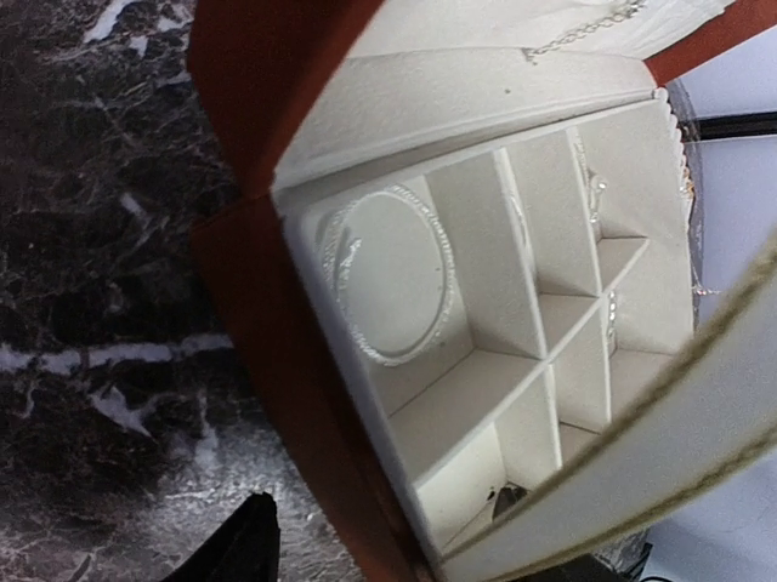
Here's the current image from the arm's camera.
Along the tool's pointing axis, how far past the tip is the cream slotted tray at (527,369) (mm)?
56 millimeters
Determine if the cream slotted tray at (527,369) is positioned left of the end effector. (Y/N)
N
